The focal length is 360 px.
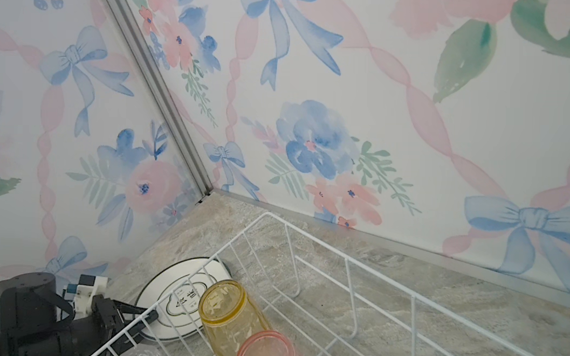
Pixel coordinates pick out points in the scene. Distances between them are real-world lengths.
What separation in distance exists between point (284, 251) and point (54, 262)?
0.49m

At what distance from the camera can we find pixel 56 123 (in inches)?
26.65

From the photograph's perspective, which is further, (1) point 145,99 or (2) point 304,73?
(1) point 145,99

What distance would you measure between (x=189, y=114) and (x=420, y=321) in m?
0.61

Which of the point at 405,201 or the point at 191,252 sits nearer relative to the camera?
the point at 405,201

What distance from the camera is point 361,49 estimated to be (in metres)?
0.47

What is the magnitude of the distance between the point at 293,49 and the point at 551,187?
344mm

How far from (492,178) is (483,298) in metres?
0.14

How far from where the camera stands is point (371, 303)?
0.50 m

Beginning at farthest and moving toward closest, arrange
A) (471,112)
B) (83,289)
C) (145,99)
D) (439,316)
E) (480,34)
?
(145,99)
(83,289)
(439,316)
(471,112)
(480,34)

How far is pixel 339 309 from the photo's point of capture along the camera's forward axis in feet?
1.67

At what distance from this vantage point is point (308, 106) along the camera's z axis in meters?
0.58

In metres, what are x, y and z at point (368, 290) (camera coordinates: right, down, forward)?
(0.113, 0.151, 0.525)

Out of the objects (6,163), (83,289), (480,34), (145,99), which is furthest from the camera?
(145,99)

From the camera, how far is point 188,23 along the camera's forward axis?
657mm

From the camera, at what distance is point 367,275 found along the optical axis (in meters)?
0.55

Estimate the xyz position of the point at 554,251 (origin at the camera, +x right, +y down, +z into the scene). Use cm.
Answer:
(30.3, 8.2, 45.5)

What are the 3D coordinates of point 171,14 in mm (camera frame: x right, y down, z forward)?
(-217, -282, 675)

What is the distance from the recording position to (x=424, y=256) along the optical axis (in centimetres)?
54.9

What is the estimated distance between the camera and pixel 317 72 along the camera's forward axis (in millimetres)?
537

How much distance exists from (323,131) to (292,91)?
0.249 ft

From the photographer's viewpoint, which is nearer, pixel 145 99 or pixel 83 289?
pixel 83 289

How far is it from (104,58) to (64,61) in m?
0.08
